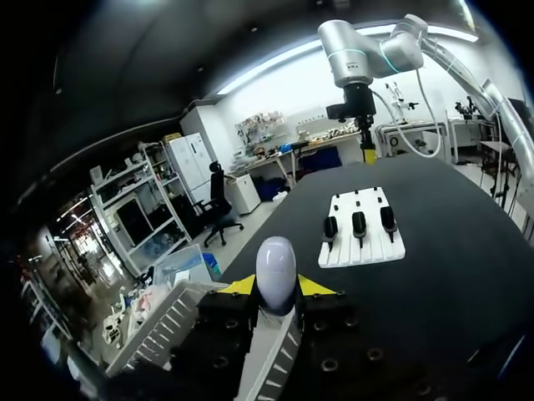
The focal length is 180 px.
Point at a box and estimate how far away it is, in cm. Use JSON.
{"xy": [167, 325], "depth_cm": 21.6}
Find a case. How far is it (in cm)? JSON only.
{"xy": [275, 268], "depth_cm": 9.1}
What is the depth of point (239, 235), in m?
2.456
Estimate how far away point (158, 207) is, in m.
2.531
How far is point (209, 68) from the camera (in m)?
2.612
